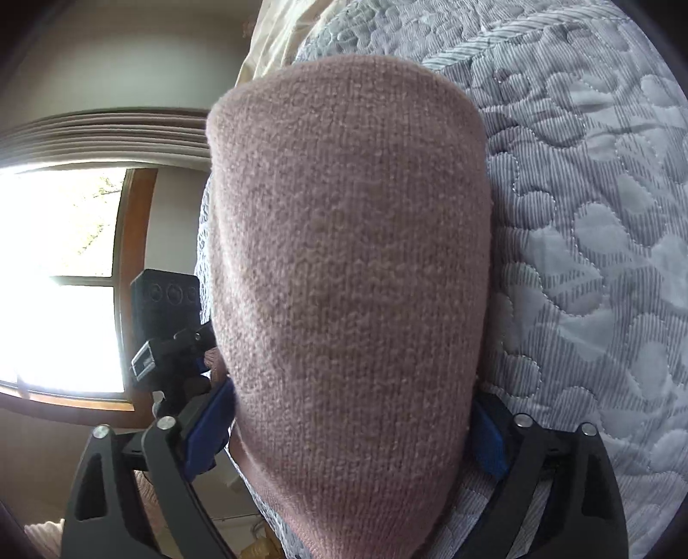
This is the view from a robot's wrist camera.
estimated depth of point [561, 214] (m):
0.07
closest to lens, point [129, 353] or point [315, 244]:
point [315, 244]
point [403, 273] z distance from camera (m):
0.06
distance camera to point [475, 415] (m):
0.08
point [427, 313] camera range (m):
0.07
point [521, 376] depth (m):
0.08
